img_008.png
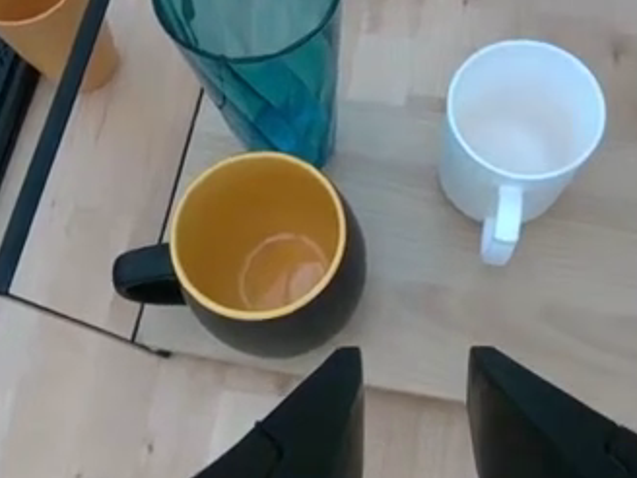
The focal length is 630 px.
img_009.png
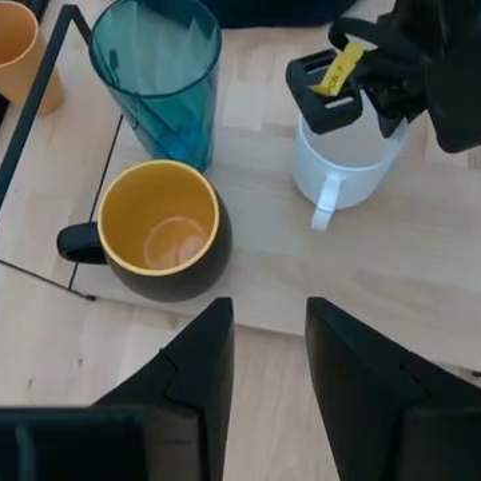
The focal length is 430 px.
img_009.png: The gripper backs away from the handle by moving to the right.
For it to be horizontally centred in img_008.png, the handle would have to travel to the left.
